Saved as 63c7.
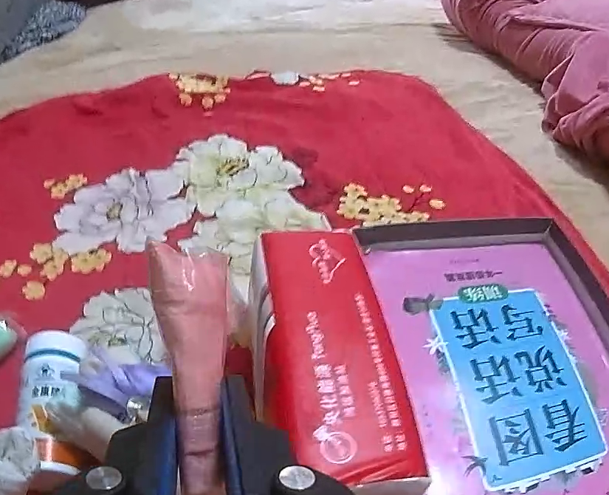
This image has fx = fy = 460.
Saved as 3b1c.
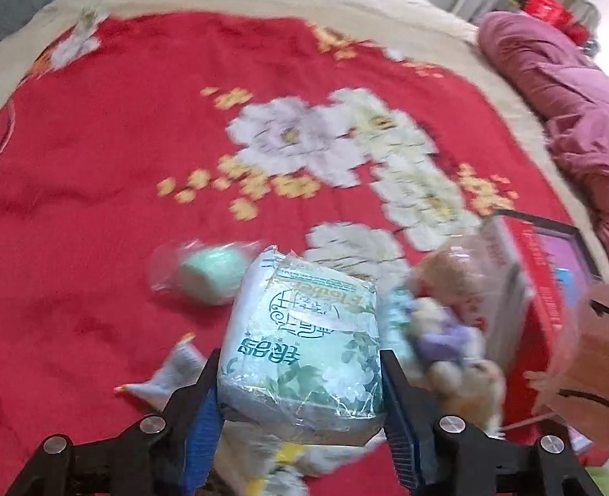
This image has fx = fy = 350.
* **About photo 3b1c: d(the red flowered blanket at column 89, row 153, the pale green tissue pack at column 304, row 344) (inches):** 12
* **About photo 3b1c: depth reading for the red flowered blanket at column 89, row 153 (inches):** 12
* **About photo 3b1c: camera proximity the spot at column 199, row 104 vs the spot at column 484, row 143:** spot at column 199, row 104
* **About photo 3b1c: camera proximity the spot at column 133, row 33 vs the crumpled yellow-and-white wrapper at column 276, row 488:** crumpled yellow-and-white wrapper at column 276, row 488
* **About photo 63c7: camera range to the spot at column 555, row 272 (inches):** 16
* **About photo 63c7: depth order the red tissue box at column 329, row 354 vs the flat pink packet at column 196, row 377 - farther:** red tissue box
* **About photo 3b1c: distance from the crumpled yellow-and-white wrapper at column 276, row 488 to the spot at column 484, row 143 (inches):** 23
